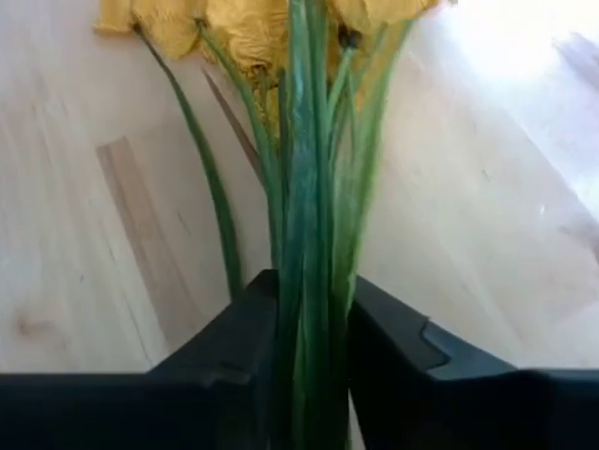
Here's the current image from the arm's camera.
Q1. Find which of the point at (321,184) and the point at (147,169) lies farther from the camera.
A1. point at (147,169)

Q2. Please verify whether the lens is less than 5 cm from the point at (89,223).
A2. no

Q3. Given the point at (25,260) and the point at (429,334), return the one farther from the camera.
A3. point at (25,260)

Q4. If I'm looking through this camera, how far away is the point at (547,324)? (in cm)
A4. 11.7

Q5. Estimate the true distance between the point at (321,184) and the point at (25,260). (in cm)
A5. 9.0

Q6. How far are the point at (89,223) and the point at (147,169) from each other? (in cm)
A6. 2.4

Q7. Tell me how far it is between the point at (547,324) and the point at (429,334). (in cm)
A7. 6.6

